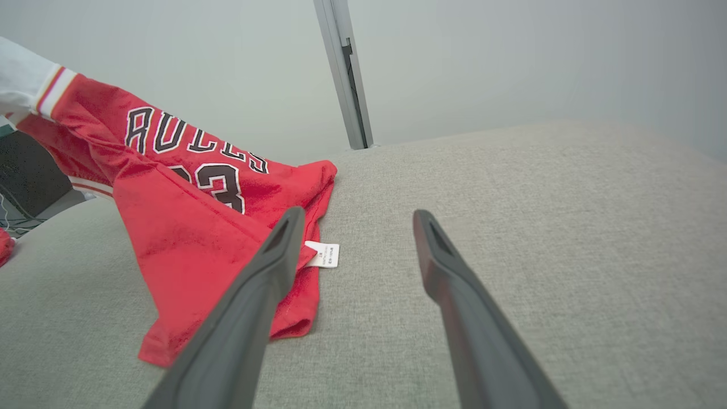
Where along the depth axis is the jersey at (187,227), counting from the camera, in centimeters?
22.5

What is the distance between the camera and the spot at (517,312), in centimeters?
17.4

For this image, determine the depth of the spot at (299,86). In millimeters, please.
677

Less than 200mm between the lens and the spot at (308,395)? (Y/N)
Y

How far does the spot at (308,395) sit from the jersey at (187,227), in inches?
6.2

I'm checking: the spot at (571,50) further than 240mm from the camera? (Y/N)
Y

